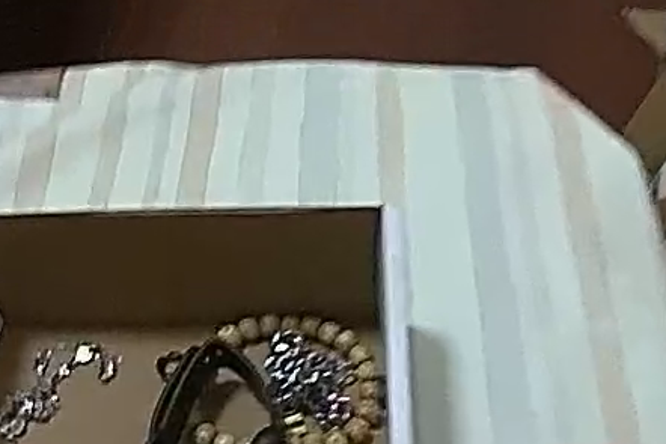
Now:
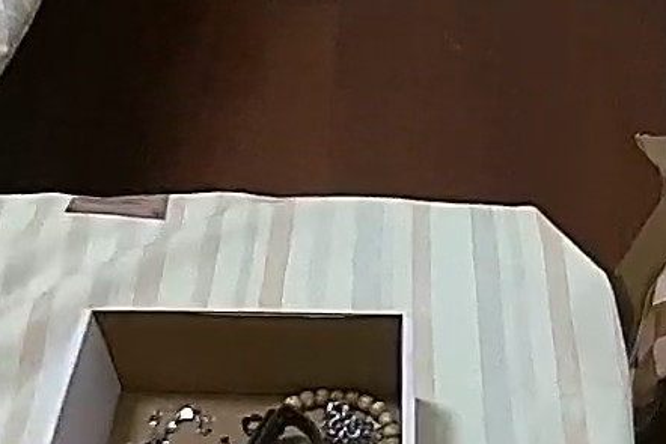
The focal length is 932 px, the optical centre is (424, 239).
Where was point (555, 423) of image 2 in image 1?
[581, 355]
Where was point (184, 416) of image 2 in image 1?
[80, 357]
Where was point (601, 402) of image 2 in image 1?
[641, 324]
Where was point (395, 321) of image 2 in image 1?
[371, 216]
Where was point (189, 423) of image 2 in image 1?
[86, 368]
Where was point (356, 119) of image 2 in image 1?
[305, 4]
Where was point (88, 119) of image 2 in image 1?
[10, 16]
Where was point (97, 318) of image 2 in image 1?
out of view
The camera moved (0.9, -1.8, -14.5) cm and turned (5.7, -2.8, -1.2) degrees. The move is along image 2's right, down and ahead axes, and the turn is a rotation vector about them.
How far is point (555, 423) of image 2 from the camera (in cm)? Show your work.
In image 1: (581, 355)
Lens distortion: small
With the camera's turn undone = (581, 355) rotated by (-5.7, 2.8, 1.2) degrees = (628, 456)
Shift in x = 628 − 555 = 73 px
Pixels from centre = 628 − 424 = 204 px
Depth = (focal length × move right − pixels from centre × move ahead) / shift = (932 × 0.9 − 204 × (-14.5)) / 73 = (838.8 − (-2958)) / 73 = 3796.8 / 73 = 52.0 cm
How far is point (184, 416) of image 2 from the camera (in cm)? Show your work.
In image 1: (80, 357)
Lens distortion: too large to triangulate
Depth ≈ 51.5 cm
